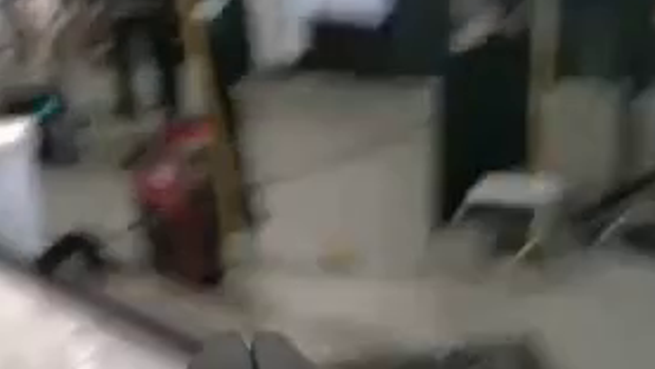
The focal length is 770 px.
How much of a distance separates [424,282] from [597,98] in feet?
2.90

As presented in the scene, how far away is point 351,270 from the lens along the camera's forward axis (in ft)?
9.87

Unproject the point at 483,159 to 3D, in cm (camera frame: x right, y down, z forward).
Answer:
(60.6, -9.3, 328.8)

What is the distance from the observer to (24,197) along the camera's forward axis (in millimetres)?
3216

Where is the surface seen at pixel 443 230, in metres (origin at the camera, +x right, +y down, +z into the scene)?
(0.467, 0.202, 3.379)

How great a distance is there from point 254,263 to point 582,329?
1288 millimetres

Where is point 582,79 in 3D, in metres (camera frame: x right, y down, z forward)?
(0.880, -0.366, 2.975)

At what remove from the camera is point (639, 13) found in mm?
2792

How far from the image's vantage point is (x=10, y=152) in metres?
3.15

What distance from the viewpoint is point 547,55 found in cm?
301.8

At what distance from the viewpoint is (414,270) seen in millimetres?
2991

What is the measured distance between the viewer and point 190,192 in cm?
291.0

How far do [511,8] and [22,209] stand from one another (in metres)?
2.15

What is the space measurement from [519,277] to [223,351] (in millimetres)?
2852

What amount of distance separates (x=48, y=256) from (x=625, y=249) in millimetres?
2597

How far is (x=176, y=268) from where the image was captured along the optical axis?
2.96 metres

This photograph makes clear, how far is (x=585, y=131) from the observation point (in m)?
3.01
